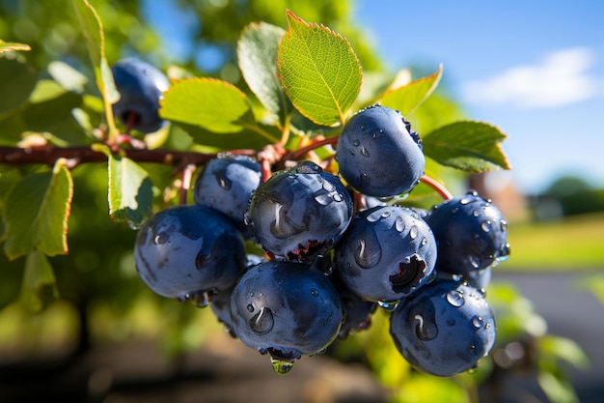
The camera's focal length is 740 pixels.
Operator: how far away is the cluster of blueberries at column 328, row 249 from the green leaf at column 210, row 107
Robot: 0.035 metres
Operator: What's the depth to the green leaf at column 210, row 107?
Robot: 0.121 metres
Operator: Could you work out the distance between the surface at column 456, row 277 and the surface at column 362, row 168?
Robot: 0.025 metres
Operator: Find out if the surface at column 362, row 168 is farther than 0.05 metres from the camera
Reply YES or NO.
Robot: YES
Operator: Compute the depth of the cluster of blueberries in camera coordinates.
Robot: 0.102 metres
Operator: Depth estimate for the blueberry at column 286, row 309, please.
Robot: 0.100 metres
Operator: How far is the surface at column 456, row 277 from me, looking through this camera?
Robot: 0.114 metres
